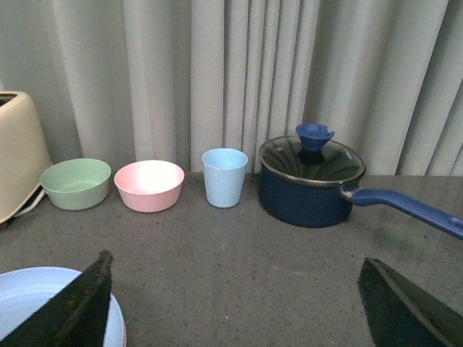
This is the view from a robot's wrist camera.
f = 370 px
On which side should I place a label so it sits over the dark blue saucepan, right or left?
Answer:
right
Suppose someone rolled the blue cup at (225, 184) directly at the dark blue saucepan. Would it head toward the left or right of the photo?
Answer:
right
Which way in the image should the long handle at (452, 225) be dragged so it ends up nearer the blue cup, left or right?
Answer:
left
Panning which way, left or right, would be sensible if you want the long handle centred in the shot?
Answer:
right
